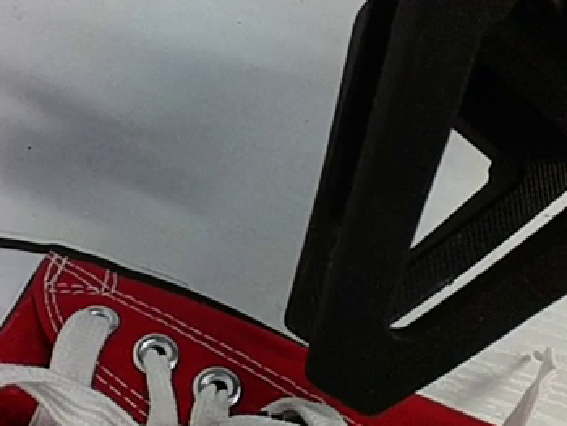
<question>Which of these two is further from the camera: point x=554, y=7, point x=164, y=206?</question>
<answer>Point x=164, y=206.</answer>
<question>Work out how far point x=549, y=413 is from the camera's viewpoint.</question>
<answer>Around 16.4 centimeters.</answer>
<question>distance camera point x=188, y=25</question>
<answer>Around 25.6 centimeters.</answer>
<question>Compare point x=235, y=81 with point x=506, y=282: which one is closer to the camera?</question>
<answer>Point x=506, y=282.</answer>
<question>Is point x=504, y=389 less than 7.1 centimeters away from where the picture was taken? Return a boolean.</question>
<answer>False</answer>
